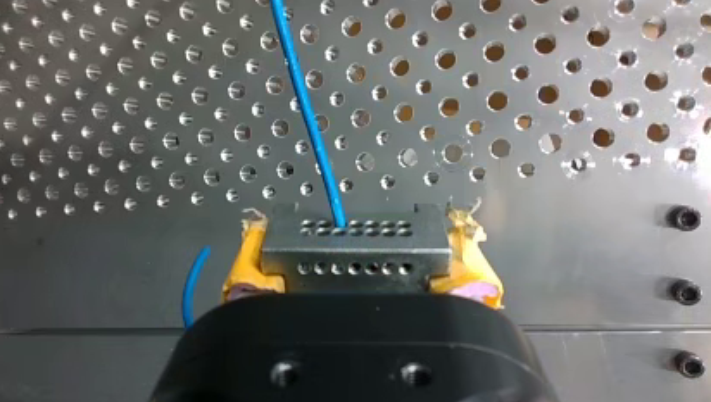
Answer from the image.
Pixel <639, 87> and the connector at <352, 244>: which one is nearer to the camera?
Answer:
The connector at <352, 244>.
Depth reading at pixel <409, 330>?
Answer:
~80 mm.
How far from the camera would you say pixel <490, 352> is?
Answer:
~76 mm.
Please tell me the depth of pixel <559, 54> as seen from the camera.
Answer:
~212 mm.
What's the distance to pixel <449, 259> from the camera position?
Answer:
~112 mm.
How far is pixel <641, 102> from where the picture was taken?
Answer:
~207 mm.
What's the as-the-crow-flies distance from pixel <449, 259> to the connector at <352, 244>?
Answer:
~21 mm.
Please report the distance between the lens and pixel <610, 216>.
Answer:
~214 mm.
